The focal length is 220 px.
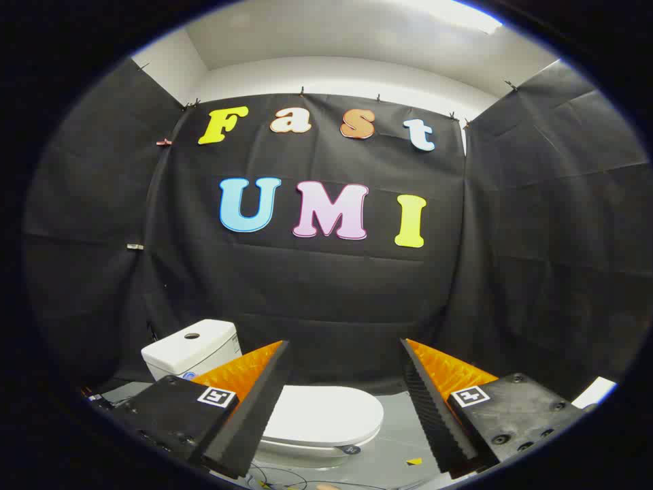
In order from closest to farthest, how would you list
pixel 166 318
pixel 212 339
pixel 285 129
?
pixel 212 339, pixel 166 318, pixel 285 129

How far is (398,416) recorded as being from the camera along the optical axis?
2.405 ft

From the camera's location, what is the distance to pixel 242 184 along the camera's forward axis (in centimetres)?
108.1

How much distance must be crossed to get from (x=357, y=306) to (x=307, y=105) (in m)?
1.480

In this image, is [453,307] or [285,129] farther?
[285,129]

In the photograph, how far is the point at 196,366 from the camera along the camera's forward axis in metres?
0.380

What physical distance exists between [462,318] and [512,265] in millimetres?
416

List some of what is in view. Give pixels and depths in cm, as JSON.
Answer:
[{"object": "cistern", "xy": [192, 348], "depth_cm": 41.4}]

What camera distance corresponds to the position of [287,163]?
1.128m

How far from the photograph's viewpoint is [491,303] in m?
0.818

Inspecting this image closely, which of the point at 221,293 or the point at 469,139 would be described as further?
the point at 469,139

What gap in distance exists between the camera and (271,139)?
45.65 inches

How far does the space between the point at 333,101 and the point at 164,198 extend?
1.313 m

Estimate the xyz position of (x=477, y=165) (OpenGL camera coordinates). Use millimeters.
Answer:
(931, 600, -1090)

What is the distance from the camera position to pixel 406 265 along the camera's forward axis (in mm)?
1067

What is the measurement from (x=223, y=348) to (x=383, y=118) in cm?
166.2

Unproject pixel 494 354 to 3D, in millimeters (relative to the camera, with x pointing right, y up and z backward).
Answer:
(757, -576, -680)

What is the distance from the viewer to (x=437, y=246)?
1.090 meters
